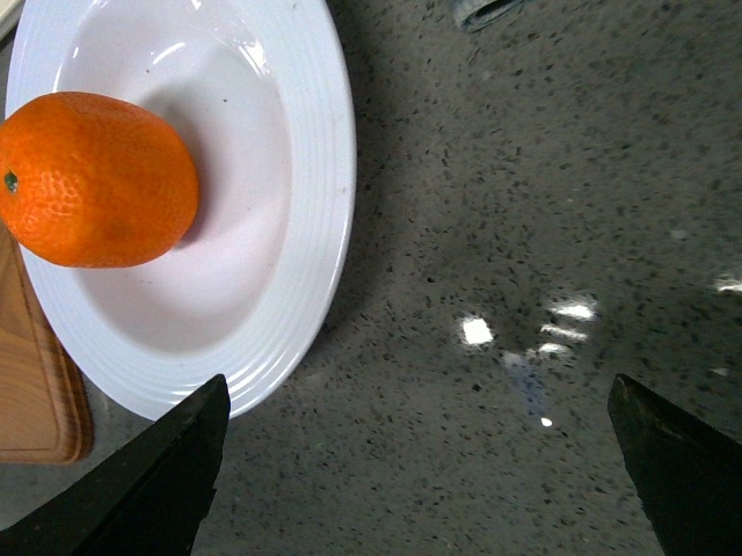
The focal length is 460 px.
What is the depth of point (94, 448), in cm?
29.5
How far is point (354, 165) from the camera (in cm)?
14.0
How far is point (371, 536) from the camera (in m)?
0.196
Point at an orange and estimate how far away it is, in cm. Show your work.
Pixel: (99, 191)
Opposite edges: (99, 95), (99, 266)
Span in pixels = 266 − 95 = 171 px
Physical span ≈ 6.7 cm
Depth = focal length × physical span / span in pixels = 460 × 6.7 / 171 = 18.0 cm
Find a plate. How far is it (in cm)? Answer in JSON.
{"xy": [246, 75], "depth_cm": 18.8}
